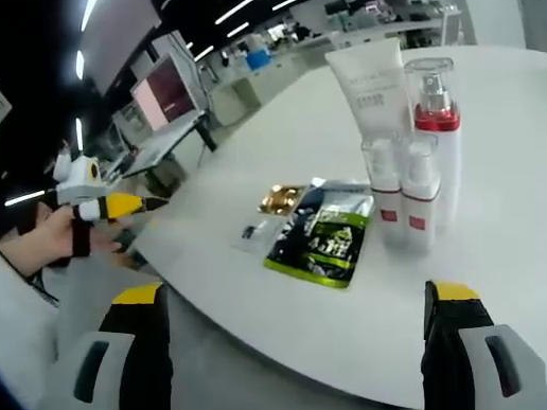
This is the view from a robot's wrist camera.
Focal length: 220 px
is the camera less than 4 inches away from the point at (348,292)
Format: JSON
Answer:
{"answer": false}
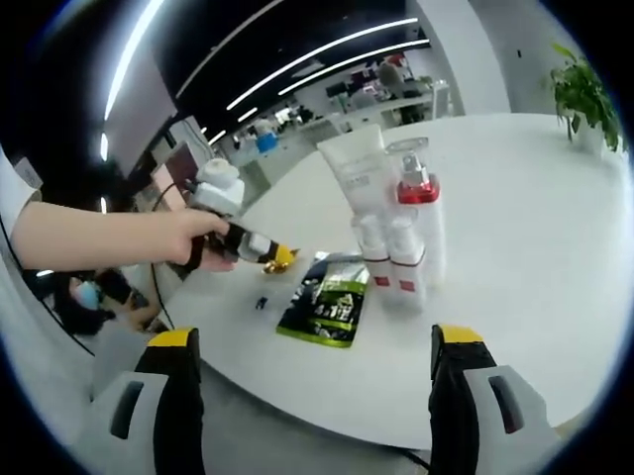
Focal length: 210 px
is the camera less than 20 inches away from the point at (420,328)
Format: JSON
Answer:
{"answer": true}
